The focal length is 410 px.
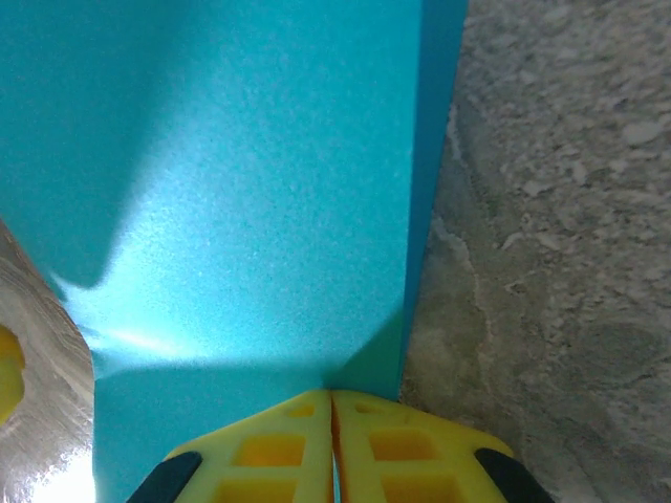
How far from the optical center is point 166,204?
0.090m

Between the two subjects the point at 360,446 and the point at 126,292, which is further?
the point at 126,292

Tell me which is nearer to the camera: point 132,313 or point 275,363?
point 275,363

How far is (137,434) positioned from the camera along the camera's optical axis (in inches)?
5.42

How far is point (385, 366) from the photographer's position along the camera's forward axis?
0.081 meters

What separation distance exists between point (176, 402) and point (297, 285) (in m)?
0.066

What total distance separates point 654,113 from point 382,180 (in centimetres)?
3.6

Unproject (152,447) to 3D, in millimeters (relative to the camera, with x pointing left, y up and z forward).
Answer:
(62, -66, 136)

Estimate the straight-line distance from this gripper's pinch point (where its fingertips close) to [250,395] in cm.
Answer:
2.5

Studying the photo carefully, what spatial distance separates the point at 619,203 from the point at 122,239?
0.104 meters

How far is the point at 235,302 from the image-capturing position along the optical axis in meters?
0.092

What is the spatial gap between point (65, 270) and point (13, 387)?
0.112 ft

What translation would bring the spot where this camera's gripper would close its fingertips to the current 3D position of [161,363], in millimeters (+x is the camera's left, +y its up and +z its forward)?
(51, 4, 22)

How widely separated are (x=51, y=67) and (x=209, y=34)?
1.83 inches

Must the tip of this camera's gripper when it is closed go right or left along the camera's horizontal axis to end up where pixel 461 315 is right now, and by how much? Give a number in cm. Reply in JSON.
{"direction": "right", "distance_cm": 2.1}

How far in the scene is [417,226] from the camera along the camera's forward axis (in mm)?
68

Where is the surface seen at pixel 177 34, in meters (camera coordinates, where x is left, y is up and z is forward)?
(0.028, 0.039, 0.072)

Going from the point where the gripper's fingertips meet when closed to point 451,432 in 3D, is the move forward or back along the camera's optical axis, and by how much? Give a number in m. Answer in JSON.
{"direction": "back", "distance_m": 0.024}

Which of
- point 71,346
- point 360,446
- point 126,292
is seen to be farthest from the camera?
point 71,346

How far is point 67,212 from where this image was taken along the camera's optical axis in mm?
110

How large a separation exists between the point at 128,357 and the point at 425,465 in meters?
0.099

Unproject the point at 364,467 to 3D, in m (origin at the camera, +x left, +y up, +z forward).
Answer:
(-0.004, -0.031, 0.059)

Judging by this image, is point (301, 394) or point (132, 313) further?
point (132, 313)

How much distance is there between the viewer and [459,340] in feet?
0.238

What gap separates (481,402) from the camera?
75mm

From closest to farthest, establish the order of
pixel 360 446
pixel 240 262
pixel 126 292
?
1. pixel 360 446
2. pixel 240 262
3. pixel 126 292

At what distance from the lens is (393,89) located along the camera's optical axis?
6.1cm
